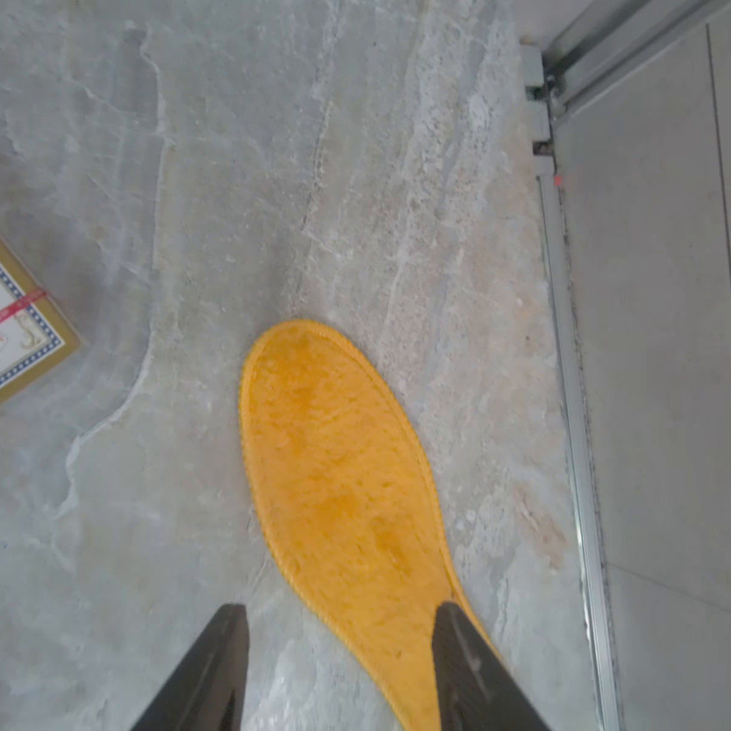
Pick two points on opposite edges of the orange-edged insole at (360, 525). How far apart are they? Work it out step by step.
Actual span: about 8.1 cm
Edges: (273, 556), (437, 499)
Span in the image = sqrt((437 - 273)^2 + (556 - 499)^2) = 174 px
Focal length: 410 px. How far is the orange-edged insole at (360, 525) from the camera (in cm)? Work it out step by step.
Depth = focal length * actual span / span in the image = 410 * 8.1 / 174 = 19.1 cm
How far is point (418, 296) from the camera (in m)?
0.204
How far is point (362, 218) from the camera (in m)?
0.195
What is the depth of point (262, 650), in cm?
17.7
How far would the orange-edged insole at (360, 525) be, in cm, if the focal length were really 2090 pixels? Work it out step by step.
Depth = focal length * actual span / span in the image = 2090 * 8.1 / 174 = 97.3 cm
